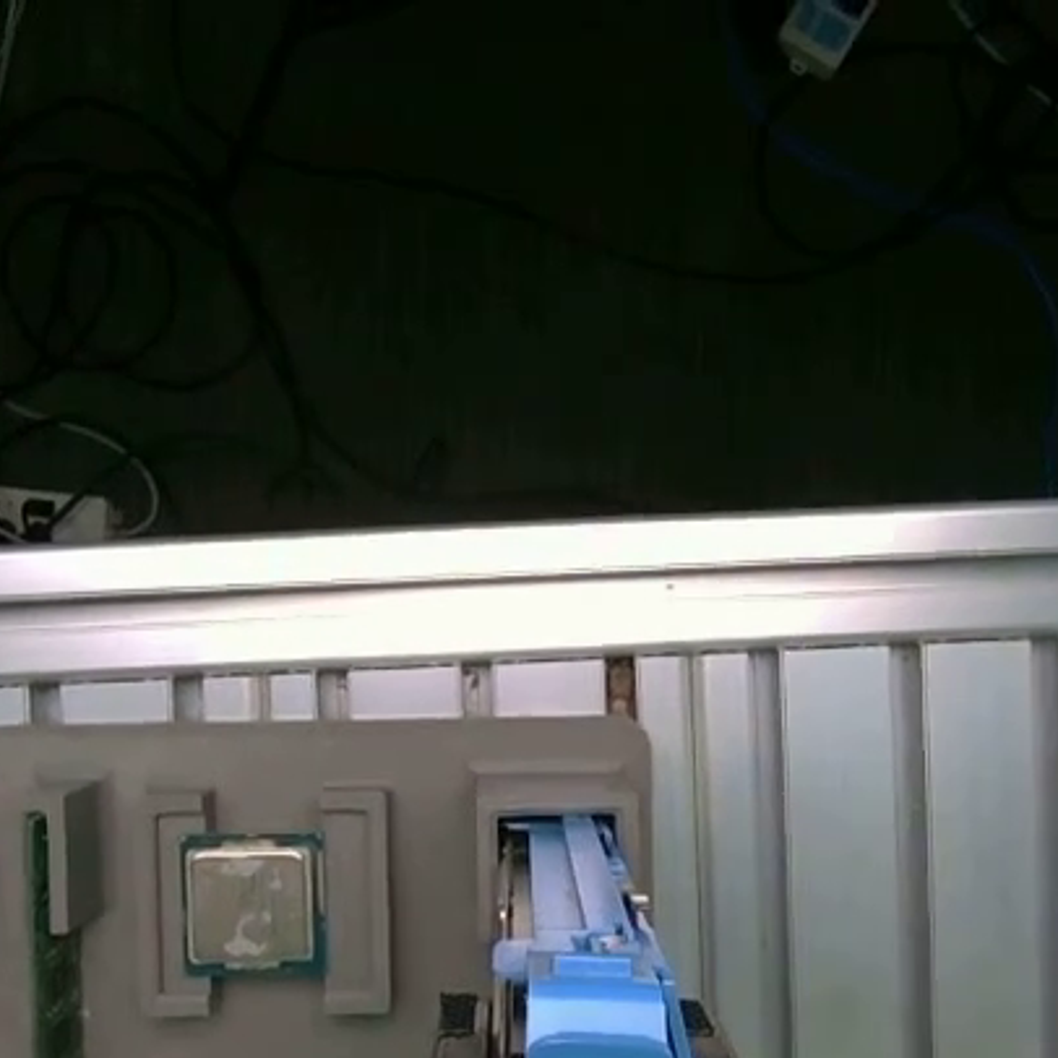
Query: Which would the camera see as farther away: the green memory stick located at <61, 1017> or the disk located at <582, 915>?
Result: green memory stick
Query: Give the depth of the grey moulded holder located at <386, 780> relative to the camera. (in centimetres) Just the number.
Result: 28.0
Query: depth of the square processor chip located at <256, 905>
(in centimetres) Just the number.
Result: 26.9
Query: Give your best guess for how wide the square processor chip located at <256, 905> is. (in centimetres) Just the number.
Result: 3.7
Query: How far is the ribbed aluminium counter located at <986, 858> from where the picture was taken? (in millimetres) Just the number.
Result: 292
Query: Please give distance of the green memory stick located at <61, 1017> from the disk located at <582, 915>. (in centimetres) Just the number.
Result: 17.8
